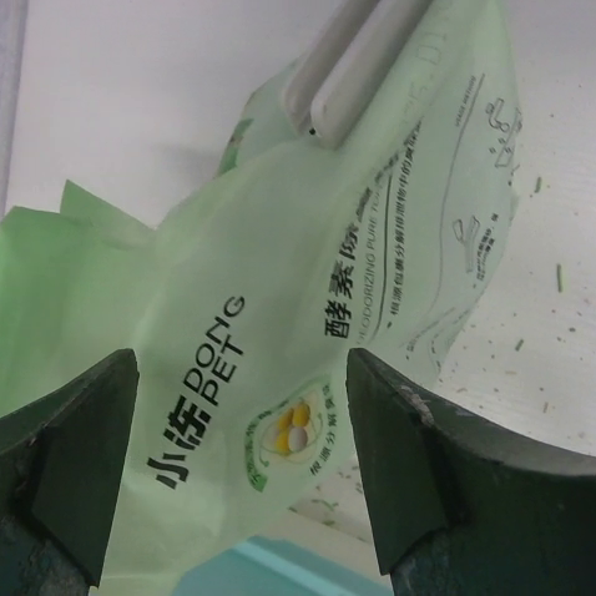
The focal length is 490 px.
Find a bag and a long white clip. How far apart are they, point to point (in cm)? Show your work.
Bag: at (312, 253), depth: about 14.9 cm
Long white clip: at (334, 81), depth: about 13.9 cm
Difference across the image: about 4.9 cm
Depth difference = 14.9 - 13.9 = 1.0 cm
Distance = sqrt(difference across the image^2 + depth difference^2) = sqrt(4.9^2 + 1.0^2) = 5.0 cm
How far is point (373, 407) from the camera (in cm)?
11.7
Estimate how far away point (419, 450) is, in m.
0.086
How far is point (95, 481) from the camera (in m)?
0.107
